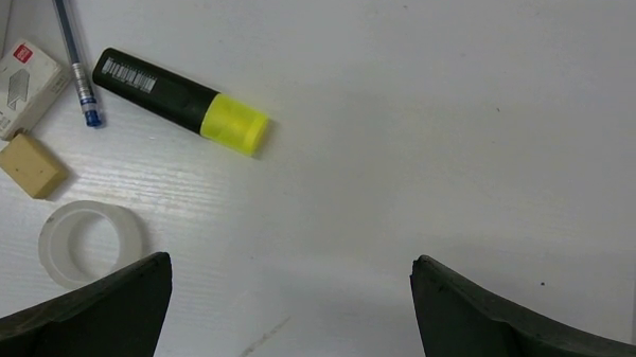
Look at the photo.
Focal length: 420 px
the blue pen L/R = Left
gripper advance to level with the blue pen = 171 mm
